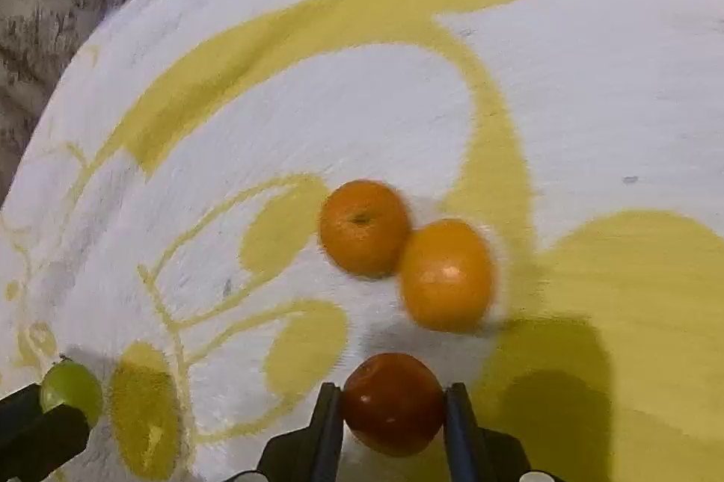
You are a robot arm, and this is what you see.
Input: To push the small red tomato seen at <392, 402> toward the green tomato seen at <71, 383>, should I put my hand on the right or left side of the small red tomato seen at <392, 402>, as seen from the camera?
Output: right
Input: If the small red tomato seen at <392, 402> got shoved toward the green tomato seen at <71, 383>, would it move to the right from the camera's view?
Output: no
